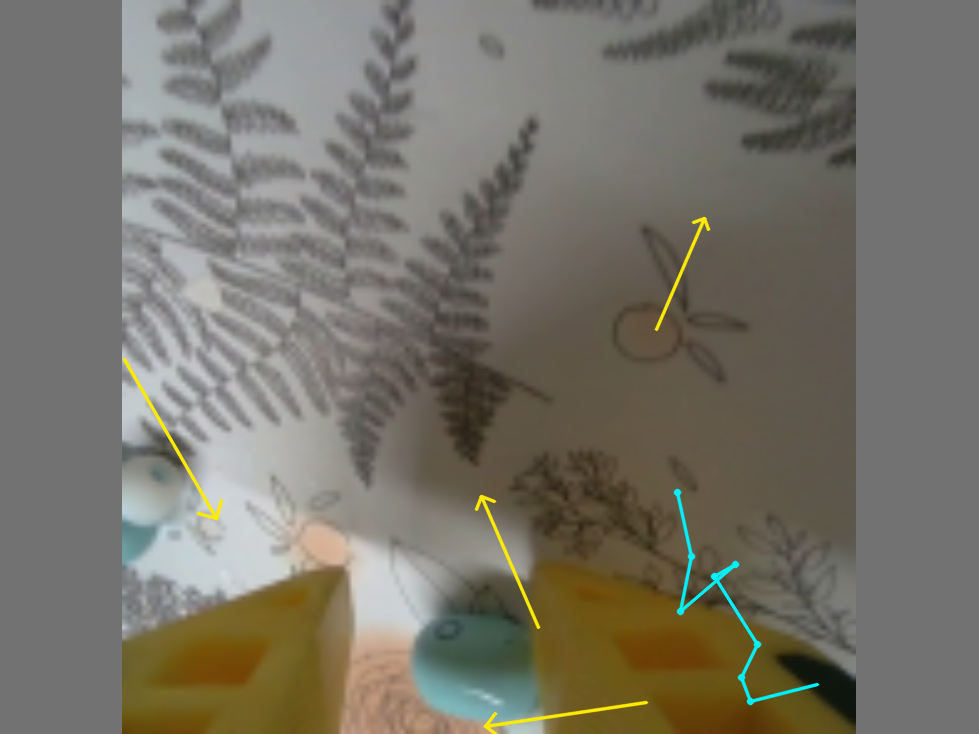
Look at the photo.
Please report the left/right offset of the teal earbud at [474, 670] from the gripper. Right: 5 mm.
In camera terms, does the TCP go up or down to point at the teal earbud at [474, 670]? Down.
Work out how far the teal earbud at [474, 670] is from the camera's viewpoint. 94 mm.
